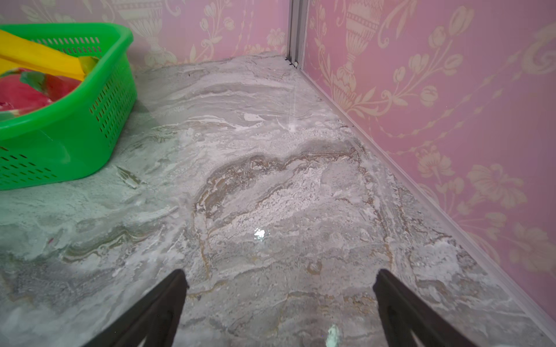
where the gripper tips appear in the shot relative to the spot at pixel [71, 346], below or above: Above.
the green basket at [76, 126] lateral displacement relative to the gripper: Left by 20.8 centimetres.
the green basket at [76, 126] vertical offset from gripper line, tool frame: Up by 3.6 centimetres.
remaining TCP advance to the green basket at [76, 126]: 13.2 centimetres.
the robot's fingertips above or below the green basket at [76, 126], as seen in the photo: Below.
